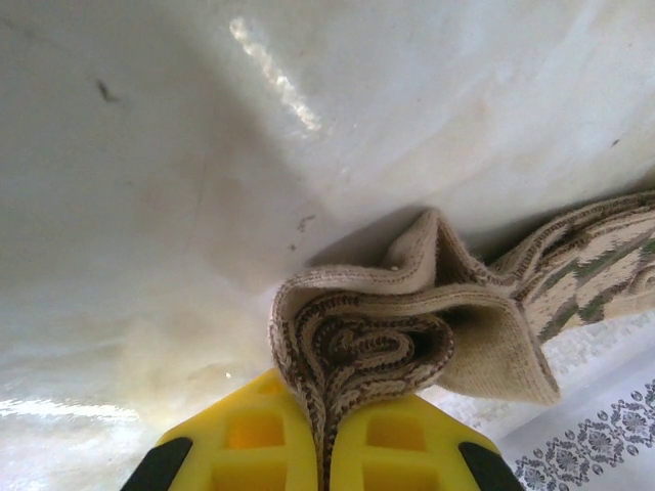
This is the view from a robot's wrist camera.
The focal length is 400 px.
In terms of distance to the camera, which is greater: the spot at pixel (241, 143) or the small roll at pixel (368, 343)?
small roll at pixel (368, 343)
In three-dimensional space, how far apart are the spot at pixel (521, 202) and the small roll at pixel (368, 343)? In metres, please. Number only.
0.05
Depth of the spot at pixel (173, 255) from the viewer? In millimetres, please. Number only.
62
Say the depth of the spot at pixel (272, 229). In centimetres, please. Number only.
7
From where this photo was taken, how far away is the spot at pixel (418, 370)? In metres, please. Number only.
0.08
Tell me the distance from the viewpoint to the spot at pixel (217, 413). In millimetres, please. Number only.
71
